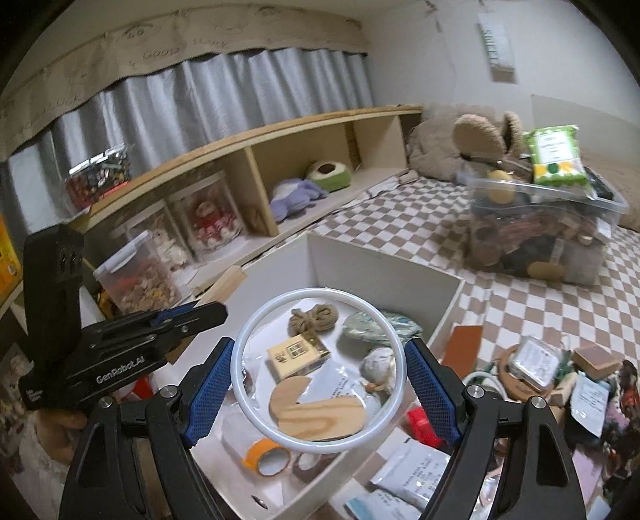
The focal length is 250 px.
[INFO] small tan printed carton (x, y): (294, 356)
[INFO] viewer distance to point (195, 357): 316 mm
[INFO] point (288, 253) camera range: 393 mm
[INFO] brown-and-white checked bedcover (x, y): (520, 304)
